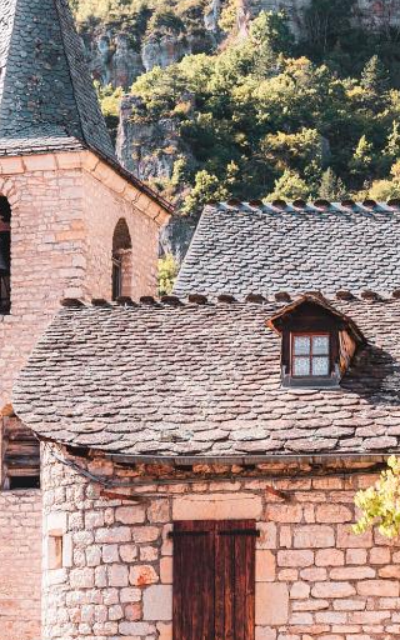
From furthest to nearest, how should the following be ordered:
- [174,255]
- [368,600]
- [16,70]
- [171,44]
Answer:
[171,44] > [174,255] > [16,70] > [368,600]

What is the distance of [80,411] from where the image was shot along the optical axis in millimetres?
13650

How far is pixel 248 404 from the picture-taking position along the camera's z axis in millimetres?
13586

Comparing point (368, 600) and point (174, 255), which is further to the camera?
point (174, 255)

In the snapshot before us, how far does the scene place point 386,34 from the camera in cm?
7847

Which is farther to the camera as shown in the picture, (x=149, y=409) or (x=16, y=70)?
(x=16, y=70)

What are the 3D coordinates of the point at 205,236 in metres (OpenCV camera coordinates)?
(0.07, -1.12, 22.18)

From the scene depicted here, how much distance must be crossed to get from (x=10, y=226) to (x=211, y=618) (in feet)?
45.7

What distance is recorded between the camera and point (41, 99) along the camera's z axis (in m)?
26.4

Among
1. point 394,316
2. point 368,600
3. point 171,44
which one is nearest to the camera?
point 368,600

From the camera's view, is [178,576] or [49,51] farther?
[49,51]

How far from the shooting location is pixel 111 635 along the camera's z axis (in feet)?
42.1

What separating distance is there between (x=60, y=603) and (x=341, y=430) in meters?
2.74

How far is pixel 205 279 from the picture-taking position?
69.2ft

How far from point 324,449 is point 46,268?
13.1 m

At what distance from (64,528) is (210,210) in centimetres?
1026

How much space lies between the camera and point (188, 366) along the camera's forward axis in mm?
14574

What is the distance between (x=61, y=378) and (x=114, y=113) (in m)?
49.0

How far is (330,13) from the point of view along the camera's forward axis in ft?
257

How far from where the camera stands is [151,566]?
1283 cm

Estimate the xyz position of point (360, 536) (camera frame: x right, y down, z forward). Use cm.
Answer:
(123, 165, 1240)

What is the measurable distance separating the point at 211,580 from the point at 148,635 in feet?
2.37

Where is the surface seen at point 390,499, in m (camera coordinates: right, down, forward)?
(1.40, 1.31, 11.93)
